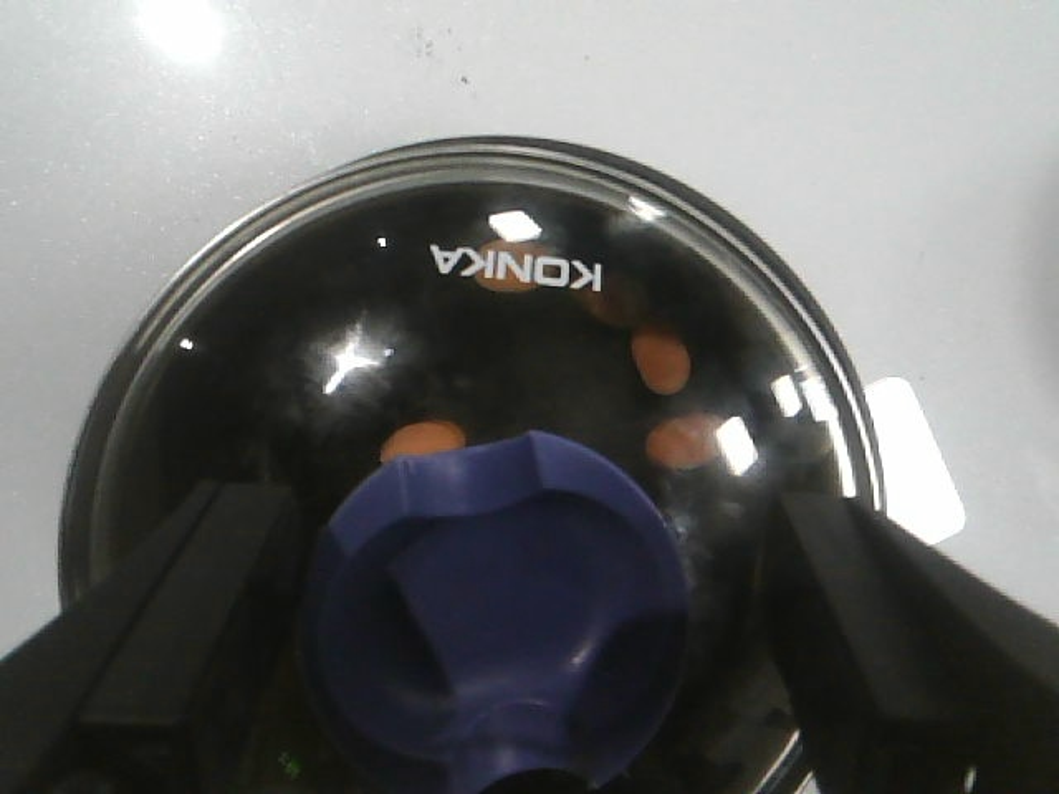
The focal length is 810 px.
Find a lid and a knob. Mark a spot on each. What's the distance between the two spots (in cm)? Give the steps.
Lid: at (498, 267), depth ≈ 16.7 cm
Knob: at (498, 614), depth ≈ 9.4 cm
Offset across the image ≈ 4.9 cm
Depth offset = 16.7 - 9.4 = 7.3 cm
Total distance = sqrt(offset across the image^2 + depth offset^2) = sqrt(4.9^2 + 7.3^2) = 8.8 cm
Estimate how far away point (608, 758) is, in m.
0.094
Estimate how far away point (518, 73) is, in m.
0.263
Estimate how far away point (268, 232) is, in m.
0.166
